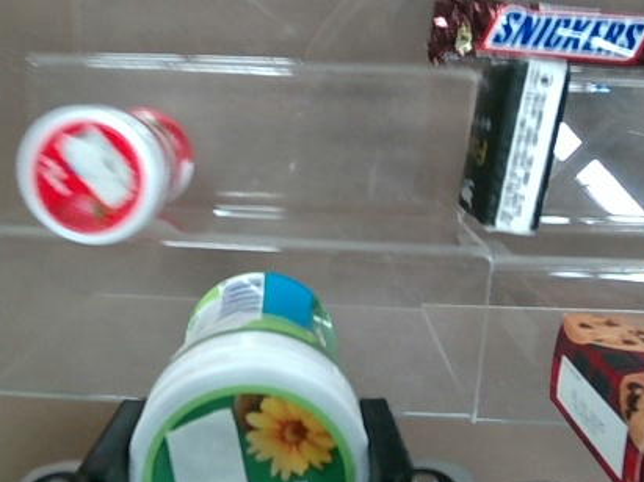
1. Along the viewing direction, how far away is the green flower-marked lid at (248, 468) (metres)?
0.131
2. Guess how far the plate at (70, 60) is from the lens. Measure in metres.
Not visible
3. Quick one: point (170, 30) nearer the lens than point (271, 478)? (yes/no)
No
4. Tell me if point (350, 428) is beyond 0.06m from the camera. (yes/no)
Yes
